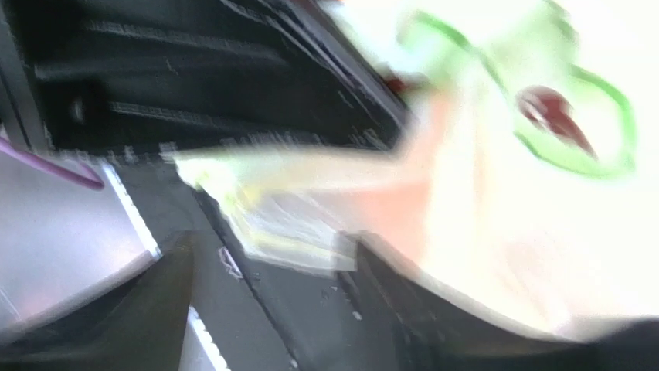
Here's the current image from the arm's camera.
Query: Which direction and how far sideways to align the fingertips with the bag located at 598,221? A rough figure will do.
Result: right by 17 cm
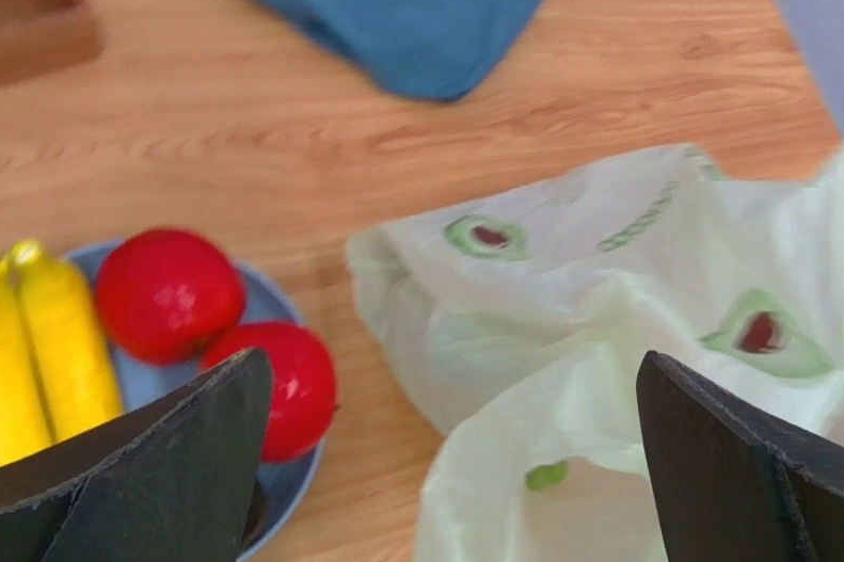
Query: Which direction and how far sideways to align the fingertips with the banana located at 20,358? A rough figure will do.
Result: left by 22 cm
